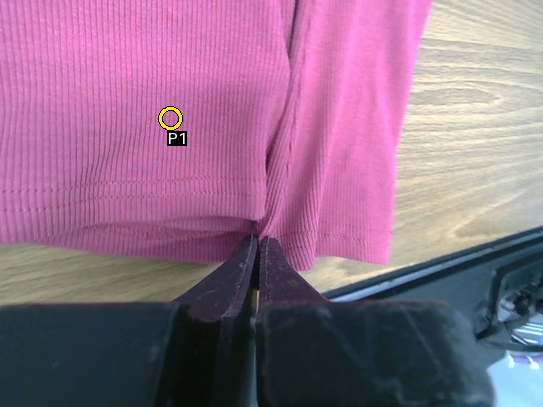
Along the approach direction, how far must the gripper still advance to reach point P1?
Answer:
0.9 in
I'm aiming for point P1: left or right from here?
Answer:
left
